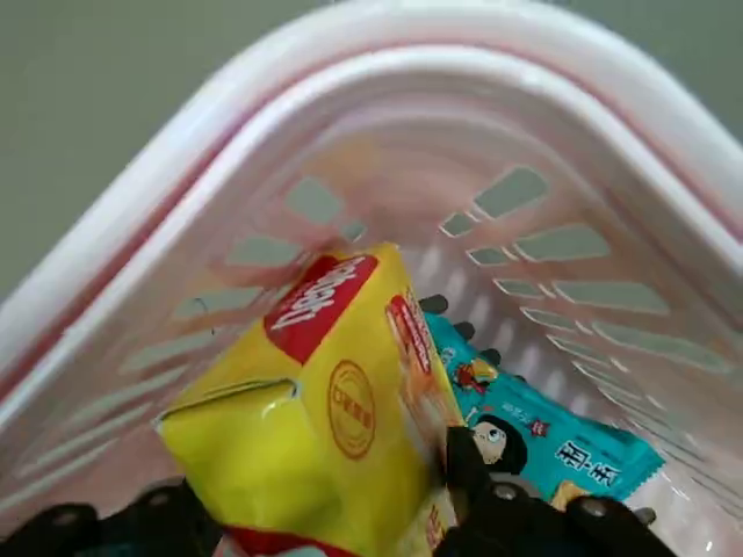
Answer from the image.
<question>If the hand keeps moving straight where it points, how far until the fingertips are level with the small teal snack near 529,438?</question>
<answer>~2.4 centimeters</answer>
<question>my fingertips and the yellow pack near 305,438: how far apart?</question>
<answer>~7.1 centimeters</answer>
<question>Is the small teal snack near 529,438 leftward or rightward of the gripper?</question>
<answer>right</answer>
